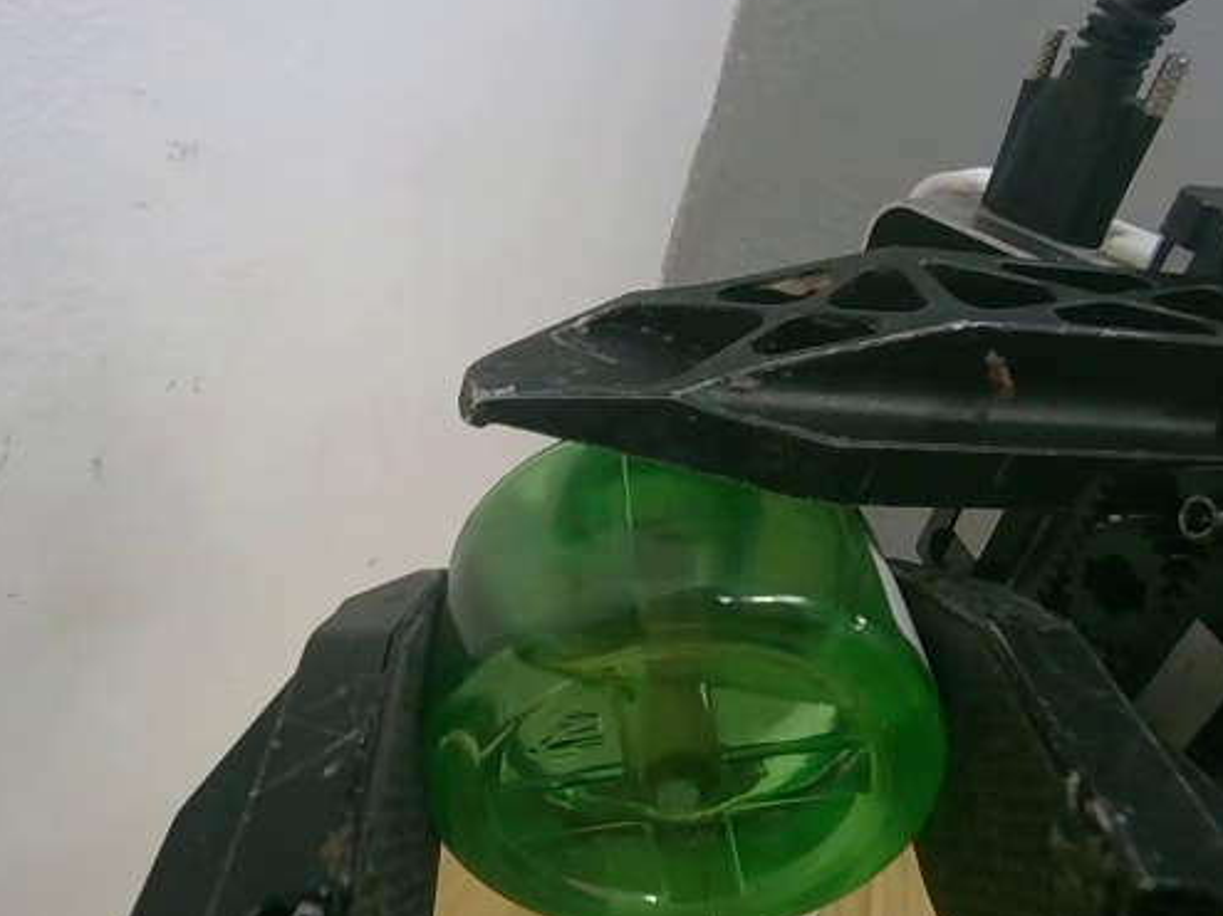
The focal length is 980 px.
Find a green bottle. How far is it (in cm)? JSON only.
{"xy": [689, 731], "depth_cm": 7.7}
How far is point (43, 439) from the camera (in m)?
0.231
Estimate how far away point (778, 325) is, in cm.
8.0
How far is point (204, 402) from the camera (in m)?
0.278
